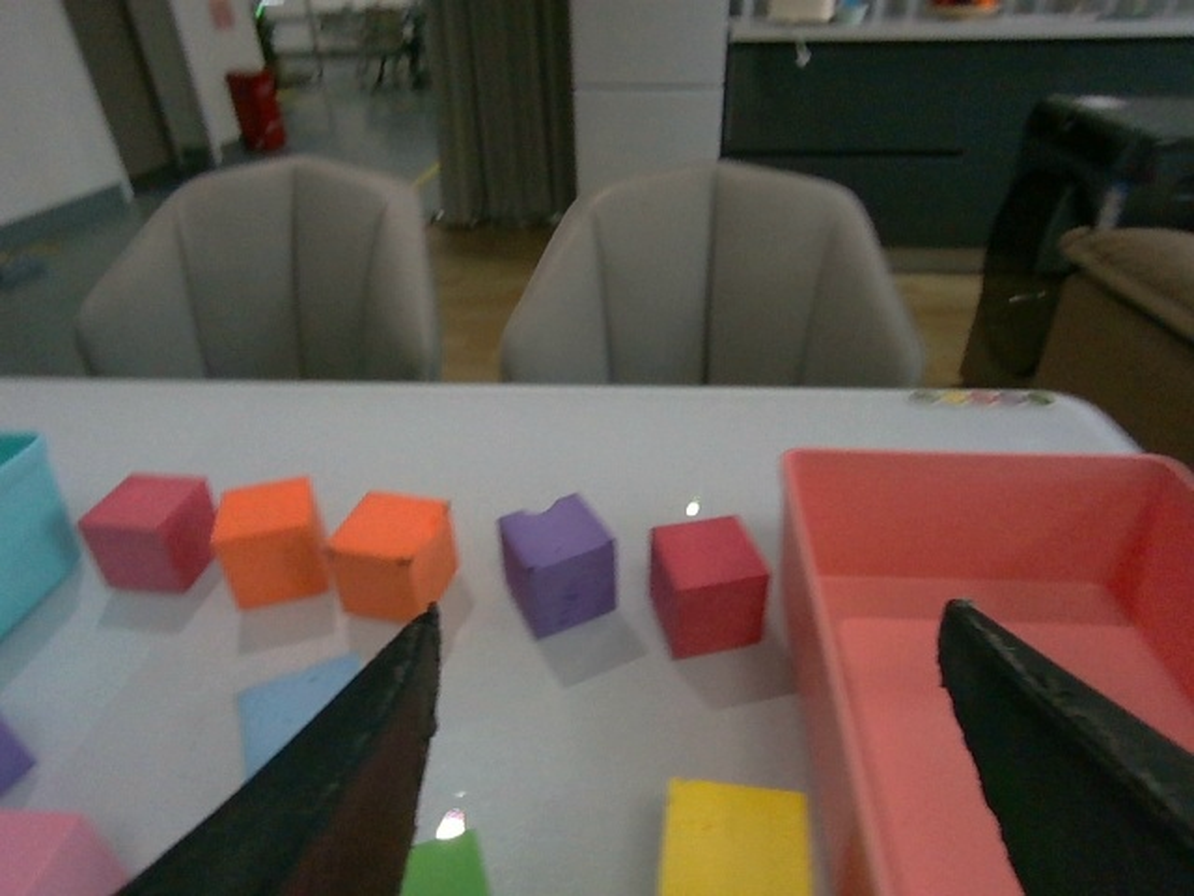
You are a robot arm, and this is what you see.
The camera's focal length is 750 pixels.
Input: How much jaw opening does the purple cube at [556, 551] require? A rough figure will do.
Output: 3 in
